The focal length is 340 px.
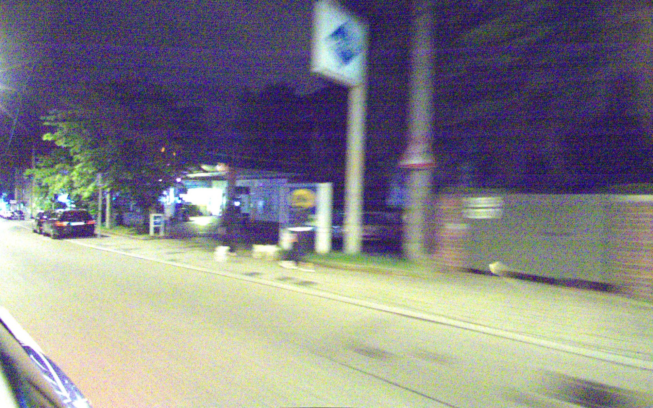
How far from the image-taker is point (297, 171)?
26797 millimetres

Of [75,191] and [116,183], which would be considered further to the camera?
[75,191]

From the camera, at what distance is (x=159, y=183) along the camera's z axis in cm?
1926

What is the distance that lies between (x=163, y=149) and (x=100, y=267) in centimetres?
1007

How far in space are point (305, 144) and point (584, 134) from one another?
33727mm

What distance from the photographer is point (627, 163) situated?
11.4 meters

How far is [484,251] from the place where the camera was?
6568 mm

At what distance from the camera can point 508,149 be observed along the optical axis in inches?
744

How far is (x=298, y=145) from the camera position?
40.3 metres

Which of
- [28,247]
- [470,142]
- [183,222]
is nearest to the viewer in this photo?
[470,142]

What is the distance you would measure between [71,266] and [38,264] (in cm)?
137

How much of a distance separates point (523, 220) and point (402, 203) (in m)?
11.5

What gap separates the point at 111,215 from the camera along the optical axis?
2210cm

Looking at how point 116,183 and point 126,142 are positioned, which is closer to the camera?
point 126,142

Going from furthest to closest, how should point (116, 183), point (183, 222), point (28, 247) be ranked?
point (183, 222) > point (116, 183) > point (28, 247)

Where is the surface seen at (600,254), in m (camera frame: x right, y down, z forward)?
(4.37, 0.78, 5.31)

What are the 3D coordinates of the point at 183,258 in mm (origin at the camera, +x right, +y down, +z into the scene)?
(-4266, 1672, 10473)

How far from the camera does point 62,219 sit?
17277 millimetres

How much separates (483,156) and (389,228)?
258 inches

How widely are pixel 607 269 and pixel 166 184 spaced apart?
61.1 ft

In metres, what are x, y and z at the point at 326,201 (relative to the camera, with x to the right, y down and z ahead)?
(0.15, -0.04, 9.50)

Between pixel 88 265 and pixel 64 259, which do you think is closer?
pixel 88 265

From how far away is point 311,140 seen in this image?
4252 cm
